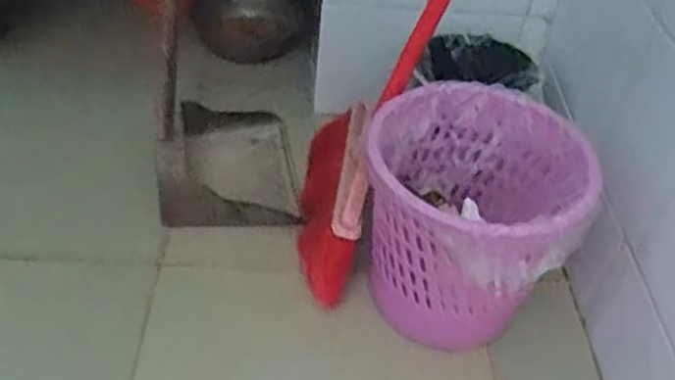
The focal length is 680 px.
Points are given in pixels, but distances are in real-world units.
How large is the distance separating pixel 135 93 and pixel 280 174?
23.8 cm

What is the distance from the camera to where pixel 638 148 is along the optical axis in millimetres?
720

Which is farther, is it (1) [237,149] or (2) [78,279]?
(1) [237,149]

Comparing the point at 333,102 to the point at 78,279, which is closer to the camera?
the point at 78,279

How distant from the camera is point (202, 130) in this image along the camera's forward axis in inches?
40.81

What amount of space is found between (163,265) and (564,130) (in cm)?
50.3

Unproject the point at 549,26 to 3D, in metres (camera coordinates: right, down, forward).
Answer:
(0.306, -0.235, 0.980)

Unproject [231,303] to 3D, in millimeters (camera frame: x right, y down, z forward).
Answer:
(-130, 138, 830)

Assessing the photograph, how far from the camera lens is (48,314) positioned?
82.8 cm

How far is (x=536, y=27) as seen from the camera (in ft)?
3.291

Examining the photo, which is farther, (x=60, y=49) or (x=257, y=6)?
(x=257, y=6)

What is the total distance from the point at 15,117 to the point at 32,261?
10.49 inches

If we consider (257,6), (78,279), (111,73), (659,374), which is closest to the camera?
(659,374)

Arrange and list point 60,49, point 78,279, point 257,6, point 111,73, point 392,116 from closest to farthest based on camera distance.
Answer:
1. point 392,116
2. point 78,279
3. point 111,73
4. point 60,49
5. point 257,6

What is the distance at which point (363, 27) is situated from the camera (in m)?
1.017

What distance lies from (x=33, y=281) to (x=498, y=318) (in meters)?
0.566

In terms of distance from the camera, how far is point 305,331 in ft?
2.681

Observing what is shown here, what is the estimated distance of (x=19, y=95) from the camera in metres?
1.047

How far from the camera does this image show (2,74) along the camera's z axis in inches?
42.94

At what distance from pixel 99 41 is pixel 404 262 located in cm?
63.6

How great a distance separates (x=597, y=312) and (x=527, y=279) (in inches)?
6.61

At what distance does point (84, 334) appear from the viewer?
32.20 inches

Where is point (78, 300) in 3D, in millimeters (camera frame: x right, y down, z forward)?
(-319, 136, 841)
